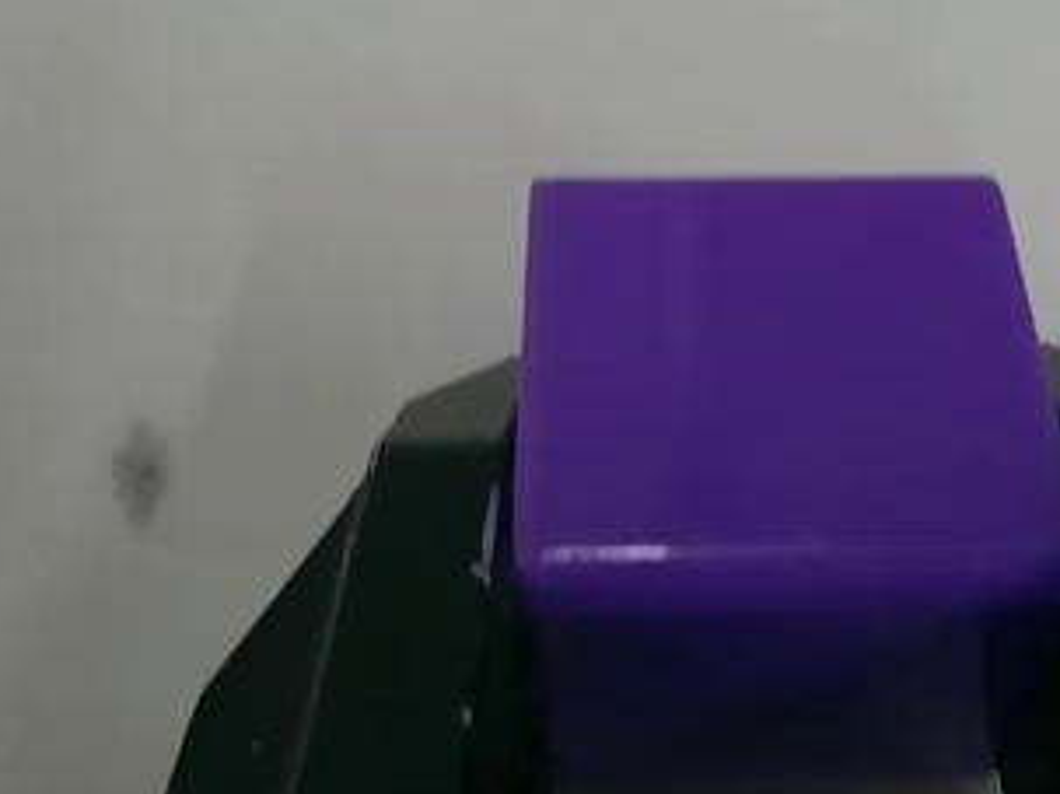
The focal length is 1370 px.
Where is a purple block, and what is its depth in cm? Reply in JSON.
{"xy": [799, 526], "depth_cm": 6.7}
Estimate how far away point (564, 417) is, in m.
0.071
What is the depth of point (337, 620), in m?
0.061
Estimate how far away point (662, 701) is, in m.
0.071
